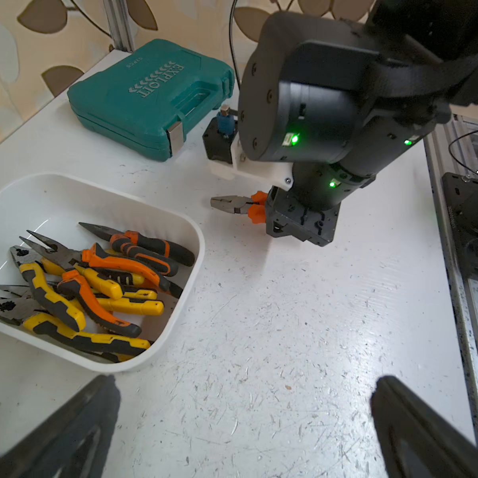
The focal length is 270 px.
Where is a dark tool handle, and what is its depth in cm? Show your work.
Position in the image: (121, 244)
Opposite edges: (110, 238), (177, 272)
Span in the image = sqrt((177 - 110)^2 + (272 - 238)^2) = 75 px
Real span: about 9.0 cm
Distance from the camera = focal length * real span / span in the image = 270 * 9.0 / 75 = 32.4 cm
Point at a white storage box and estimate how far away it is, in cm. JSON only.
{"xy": [44, 203], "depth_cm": 34.8}
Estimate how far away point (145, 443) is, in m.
0.242
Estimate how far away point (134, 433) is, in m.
0.246
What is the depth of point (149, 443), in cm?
24.2
